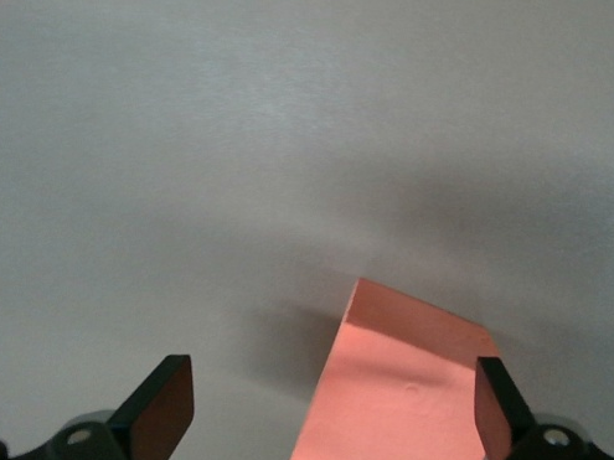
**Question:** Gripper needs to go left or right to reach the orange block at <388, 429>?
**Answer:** Right.

